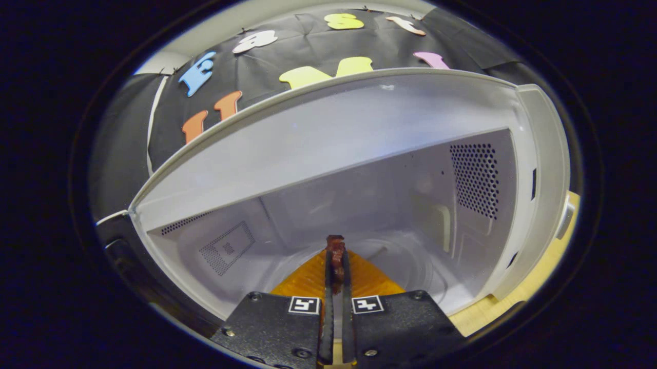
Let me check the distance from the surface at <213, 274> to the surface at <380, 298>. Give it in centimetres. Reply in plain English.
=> A string stretched from the surface at <213, 274> to the surface at <380, 298> would measure 17.3 centimetres.
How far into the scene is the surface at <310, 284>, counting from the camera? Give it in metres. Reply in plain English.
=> In this image, the depth of the surface at <310, 284> is roughly 0.085 metres.
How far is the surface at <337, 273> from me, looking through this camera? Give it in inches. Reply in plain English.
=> Seen from the camera, the surface at <337, 273> lies at a depth of 4.0 inches.
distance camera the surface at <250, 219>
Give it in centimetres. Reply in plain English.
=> The distance from the camera to the surface at <250, 219> is 24.6 centimetres.
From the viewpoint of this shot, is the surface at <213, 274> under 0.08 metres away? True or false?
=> False.
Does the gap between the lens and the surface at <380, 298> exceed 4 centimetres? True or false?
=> True.
